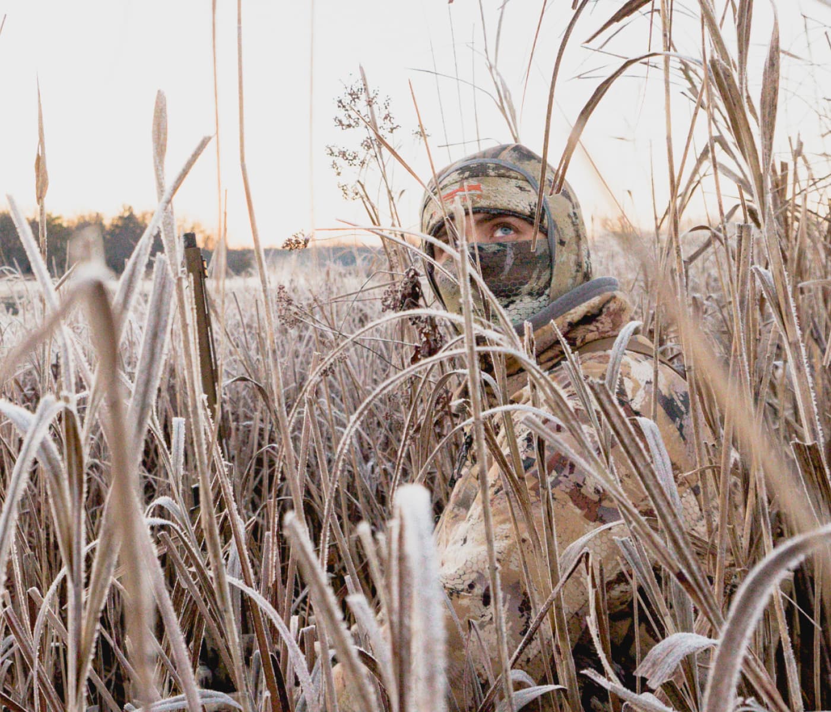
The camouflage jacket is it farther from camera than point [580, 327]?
no
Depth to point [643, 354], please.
172 cm
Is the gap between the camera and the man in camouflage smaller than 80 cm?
no
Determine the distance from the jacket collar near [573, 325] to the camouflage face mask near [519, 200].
28 cm
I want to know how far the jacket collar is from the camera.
182 cm
